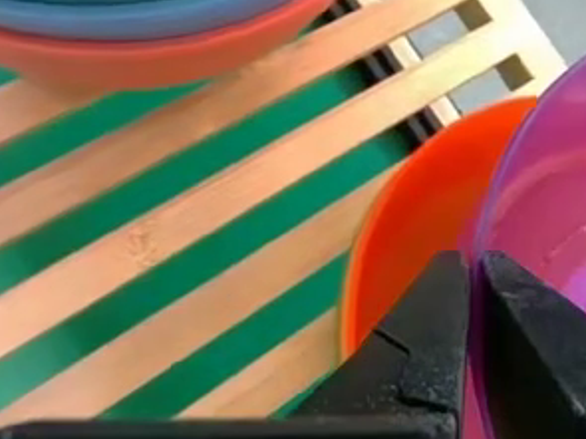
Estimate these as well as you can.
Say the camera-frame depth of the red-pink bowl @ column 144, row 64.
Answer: I'd estimate 14.4 centimeters.
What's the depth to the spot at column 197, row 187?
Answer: The depth is 20.3 centimeters.
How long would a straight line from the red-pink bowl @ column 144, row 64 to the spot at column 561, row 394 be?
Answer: approx 11.1 centimeters
